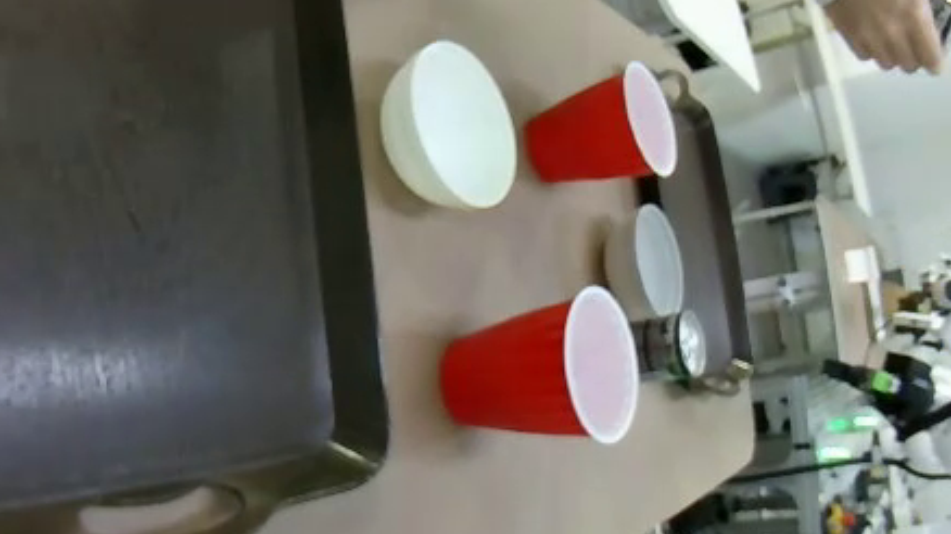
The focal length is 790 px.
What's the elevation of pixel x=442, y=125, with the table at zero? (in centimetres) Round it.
Its height is 5 cm.
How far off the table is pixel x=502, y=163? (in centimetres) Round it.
It's 5 cm up.
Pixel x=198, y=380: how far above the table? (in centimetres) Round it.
It's 0 cm up.
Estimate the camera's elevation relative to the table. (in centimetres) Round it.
The camera is at 31 cm.
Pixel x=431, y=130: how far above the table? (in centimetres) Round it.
Its height is 5 cm.
